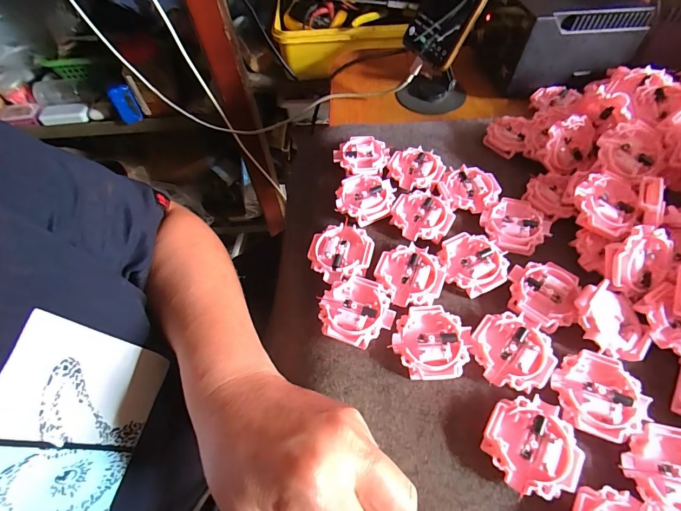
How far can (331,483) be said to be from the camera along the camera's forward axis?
16.1 cm

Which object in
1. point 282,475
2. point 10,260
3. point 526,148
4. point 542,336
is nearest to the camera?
point 282,475

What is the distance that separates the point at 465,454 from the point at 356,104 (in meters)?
0.392

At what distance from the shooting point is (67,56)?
70.3cm

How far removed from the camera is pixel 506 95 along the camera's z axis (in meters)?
0.430

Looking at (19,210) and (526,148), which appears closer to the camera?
(19,210)

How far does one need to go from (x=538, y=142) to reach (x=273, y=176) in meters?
0.516

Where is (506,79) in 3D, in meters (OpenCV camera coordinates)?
(0.196, -0.207, 0.426)

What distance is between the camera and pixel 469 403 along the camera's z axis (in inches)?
9.68

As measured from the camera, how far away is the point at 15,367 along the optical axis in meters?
0.186

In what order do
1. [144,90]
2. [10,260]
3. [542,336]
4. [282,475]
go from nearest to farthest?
1. [282,475]
2. [10,260]
3. [542,336]
4. [144,90]

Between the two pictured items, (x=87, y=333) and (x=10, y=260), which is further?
(x=87, y=333)

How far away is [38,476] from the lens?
0.196 metres

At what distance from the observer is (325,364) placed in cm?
26.4

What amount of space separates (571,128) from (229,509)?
15.30 inches

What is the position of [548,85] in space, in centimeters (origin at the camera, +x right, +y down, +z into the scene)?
(24.1, -19.8, 42.1)

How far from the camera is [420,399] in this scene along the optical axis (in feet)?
0.813

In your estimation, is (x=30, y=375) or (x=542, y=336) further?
(x=542, y=336)

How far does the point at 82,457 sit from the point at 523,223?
1.164ft

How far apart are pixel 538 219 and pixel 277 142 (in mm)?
622

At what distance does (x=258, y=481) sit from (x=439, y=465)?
4.70 inches

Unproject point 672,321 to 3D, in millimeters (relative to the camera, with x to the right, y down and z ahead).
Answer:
(231, 46, 252)

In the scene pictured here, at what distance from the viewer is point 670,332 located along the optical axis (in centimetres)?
24.9
